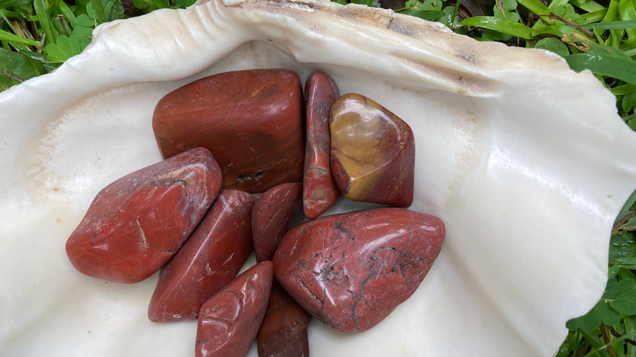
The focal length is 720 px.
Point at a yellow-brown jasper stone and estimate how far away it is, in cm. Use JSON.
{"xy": [371, 152], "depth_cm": 17.6}
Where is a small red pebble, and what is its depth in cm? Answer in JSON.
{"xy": [144, 217], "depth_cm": 18.2}
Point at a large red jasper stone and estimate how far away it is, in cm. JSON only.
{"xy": [358, 264], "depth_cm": 18.1}
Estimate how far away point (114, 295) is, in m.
0.201
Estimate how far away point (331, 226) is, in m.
0.185
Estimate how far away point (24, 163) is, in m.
0.188
